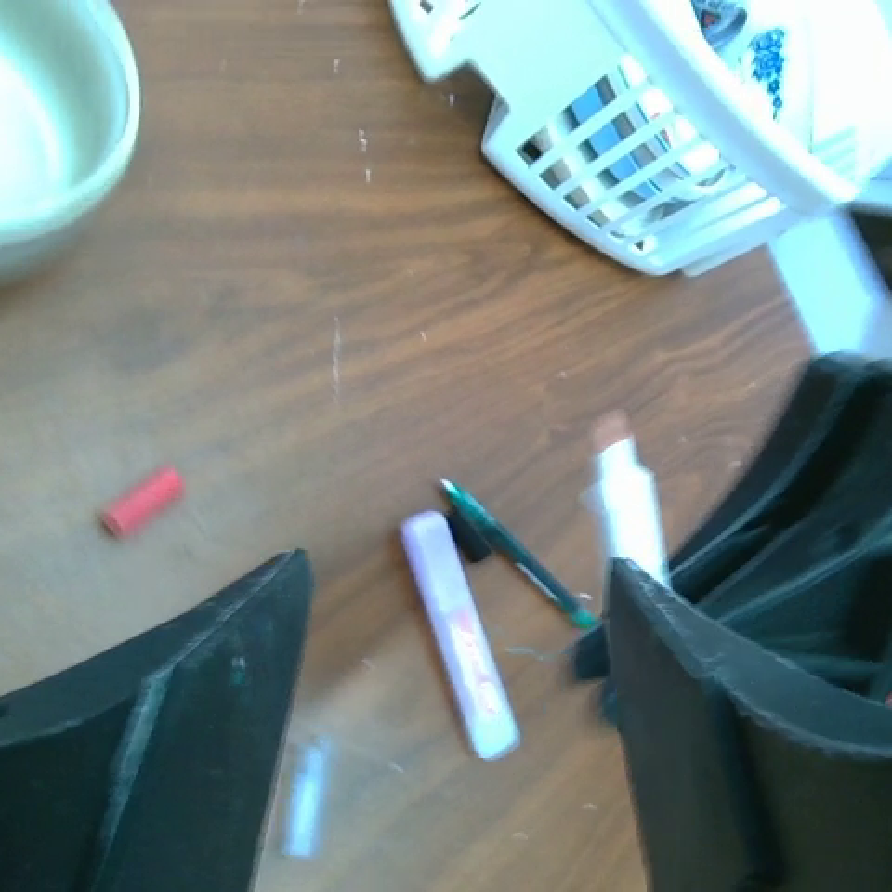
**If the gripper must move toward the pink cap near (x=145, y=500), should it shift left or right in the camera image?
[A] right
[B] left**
[B] left

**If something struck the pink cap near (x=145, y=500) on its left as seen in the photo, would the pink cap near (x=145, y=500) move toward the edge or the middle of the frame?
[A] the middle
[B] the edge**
[A] the middle

